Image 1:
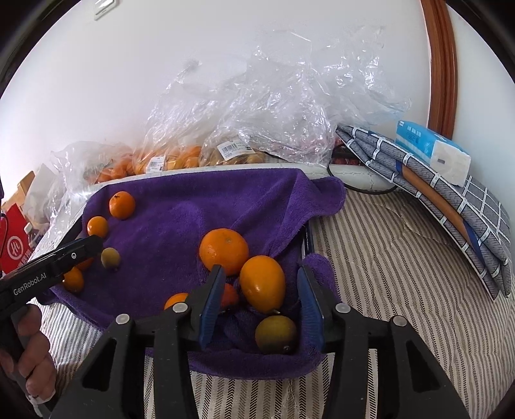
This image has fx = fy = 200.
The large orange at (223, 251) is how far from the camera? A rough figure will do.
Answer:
151mm or so.
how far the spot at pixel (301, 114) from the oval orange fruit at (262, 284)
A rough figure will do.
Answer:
Around 231mm, point to point.
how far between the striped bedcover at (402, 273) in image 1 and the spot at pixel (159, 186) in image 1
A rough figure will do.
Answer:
It's about 321mm.
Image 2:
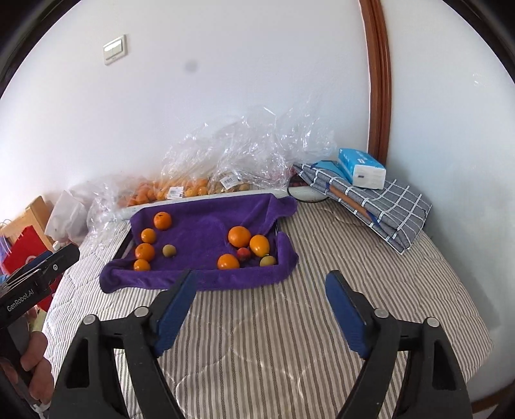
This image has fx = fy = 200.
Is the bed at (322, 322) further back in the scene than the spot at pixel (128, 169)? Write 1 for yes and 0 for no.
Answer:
0
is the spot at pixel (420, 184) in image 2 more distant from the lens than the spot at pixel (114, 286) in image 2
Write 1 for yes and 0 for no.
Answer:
1
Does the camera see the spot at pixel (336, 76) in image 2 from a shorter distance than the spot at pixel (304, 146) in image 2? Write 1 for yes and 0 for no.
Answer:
0
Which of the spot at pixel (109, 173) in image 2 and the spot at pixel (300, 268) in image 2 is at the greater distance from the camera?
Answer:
The spot at pixel (109, 173) in image 2.
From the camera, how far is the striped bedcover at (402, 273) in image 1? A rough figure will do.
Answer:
149mm from the camera.
